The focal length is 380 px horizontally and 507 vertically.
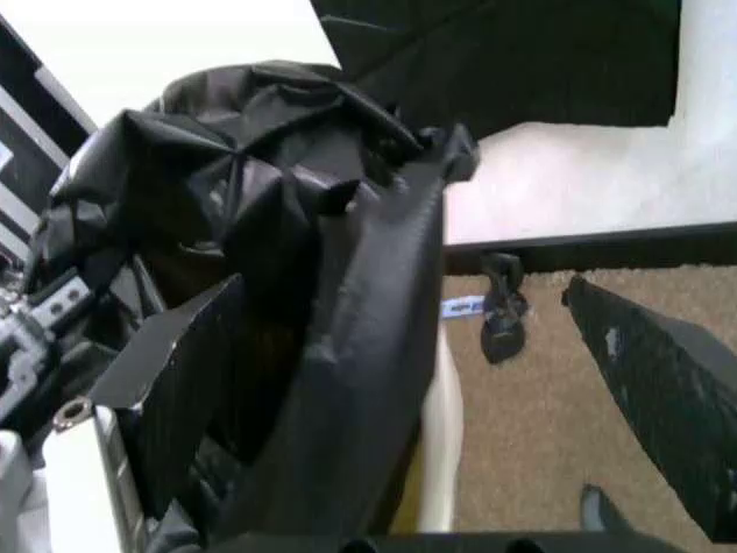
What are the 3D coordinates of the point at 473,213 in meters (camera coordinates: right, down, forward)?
(0.155, -0.070, 0.565)

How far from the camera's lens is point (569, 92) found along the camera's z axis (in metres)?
0.37

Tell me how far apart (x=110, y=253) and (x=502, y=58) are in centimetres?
36.8

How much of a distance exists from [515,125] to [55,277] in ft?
1.42

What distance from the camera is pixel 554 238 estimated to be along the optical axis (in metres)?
0.54

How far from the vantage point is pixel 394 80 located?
425 mm

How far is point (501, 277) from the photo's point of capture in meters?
0.59

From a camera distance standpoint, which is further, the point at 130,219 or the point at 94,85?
the point at 94,85

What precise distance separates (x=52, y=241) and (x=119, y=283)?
38 millimetres

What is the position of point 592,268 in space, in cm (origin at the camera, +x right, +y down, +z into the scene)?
(31.6, -0.9, 53.6)

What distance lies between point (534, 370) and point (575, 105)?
264 millimetres

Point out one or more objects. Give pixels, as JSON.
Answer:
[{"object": "bin wall", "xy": [440, 463]}]

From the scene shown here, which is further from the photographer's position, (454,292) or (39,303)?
(454,292)

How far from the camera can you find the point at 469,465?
0.50m

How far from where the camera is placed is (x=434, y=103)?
1.421 ft

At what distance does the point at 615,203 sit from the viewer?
1.547 ft

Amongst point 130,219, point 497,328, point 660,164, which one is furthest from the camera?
point 497,328

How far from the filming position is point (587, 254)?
0.53 m
